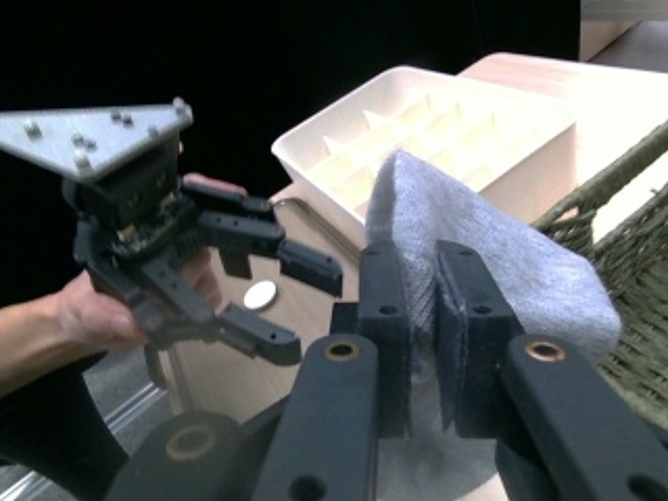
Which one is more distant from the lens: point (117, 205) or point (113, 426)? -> point (113, 426)
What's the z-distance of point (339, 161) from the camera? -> about 522 millimeters
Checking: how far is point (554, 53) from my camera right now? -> about 1272 millimeters
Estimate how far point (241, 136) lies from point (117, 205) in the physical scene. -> about 939 millimeters
